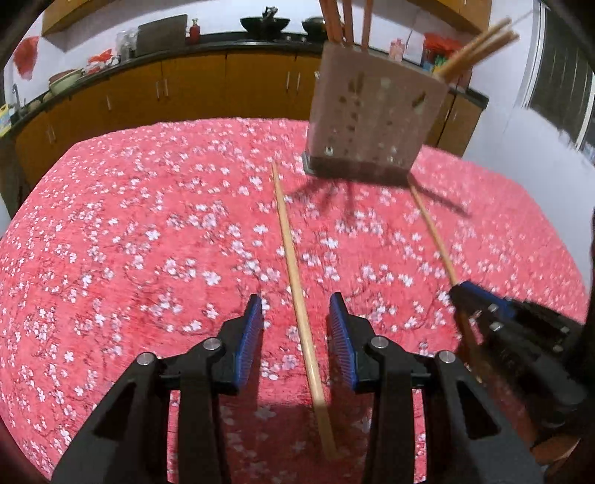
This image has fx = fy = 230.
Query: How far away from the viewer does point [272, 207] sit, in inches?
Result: 7.9 inches.
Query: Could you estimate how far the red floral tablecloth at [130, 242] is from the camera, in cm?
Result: 15.5 centimeters.
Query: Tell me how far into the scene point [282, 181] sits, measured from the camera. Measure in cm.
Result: 23.0 centimeters.
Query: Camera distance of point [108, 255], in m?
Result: 0.143 meters.
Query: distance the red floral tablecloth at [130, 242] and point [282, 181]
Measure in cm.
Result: 15.8 centimeters.
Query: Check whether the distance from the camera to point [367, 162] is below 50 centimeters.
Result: Yes.
